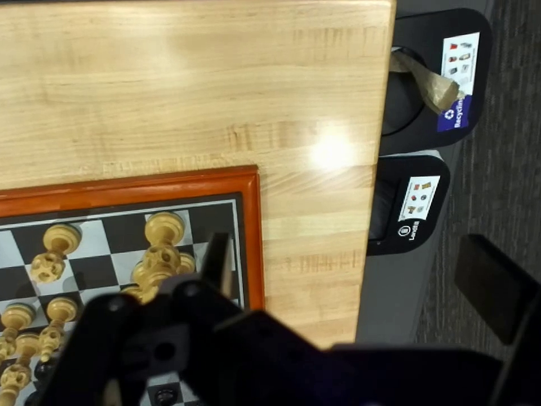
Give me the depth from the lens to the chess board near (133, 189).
14.7 inches
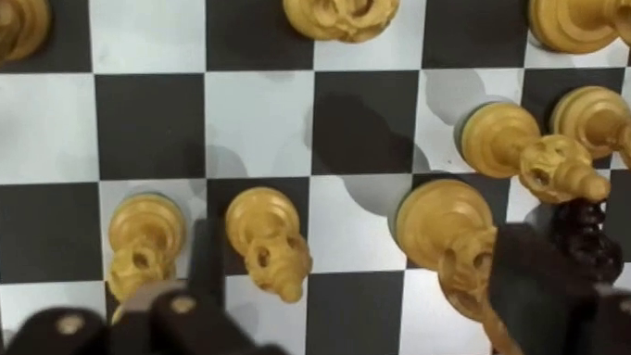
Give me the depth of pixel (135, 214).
9.4 inches
